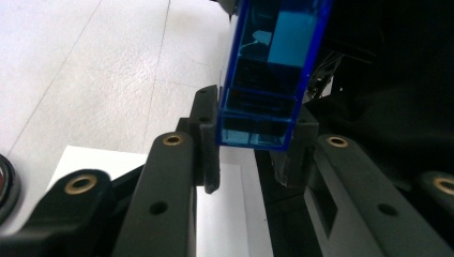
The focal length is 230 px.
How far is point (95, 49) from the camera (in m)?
0.264
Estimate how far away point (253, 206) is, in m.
0.202
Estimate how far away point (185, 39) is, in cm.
33.5
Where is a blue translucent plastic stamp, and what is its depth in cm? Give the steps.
Location: (277, 27)
Edges: (228, 65), (308, 77)
Span in pixels = sqrt((308 - 228)^2 + (77 - 65)^2) = 81 px
Physical span: about 2.8 cm
Distance from the camera = focal length * physical span / span in pixels = 230 * 2.8 / 81 = 8.0 cm
